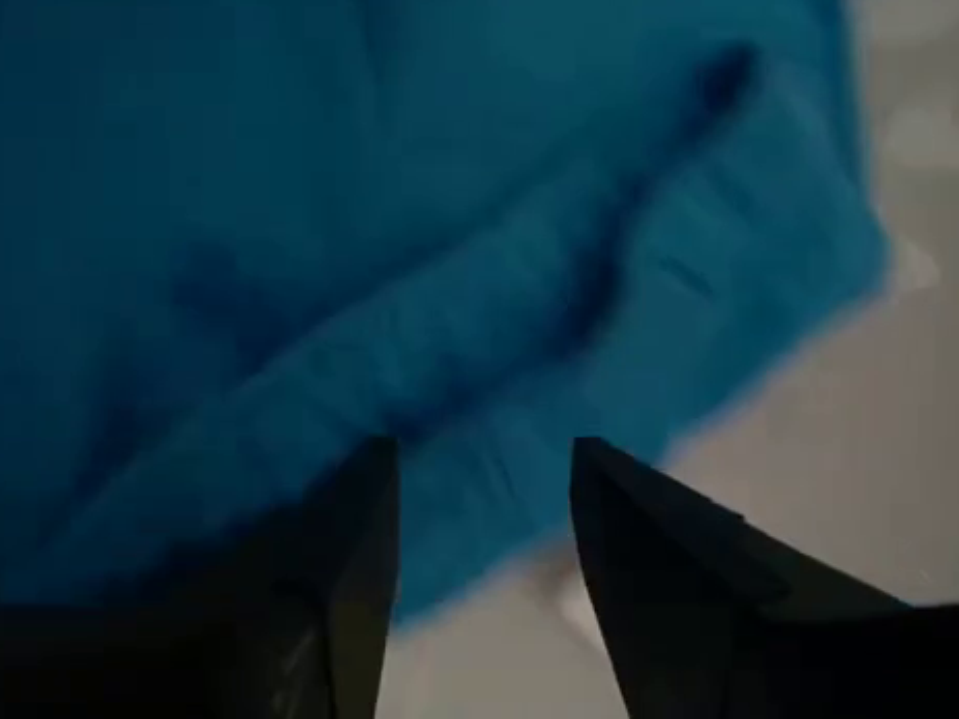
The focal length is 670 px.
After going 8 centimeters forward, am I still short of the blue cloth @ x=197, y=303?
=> No.
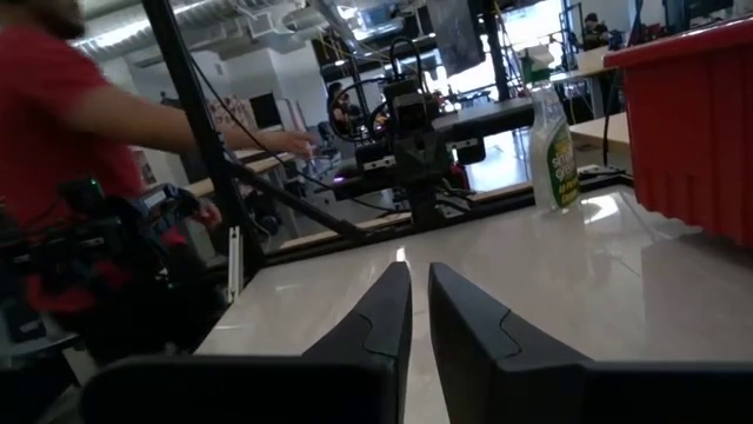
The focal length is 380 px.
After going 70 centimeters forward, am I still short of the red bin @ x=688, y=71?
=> No.
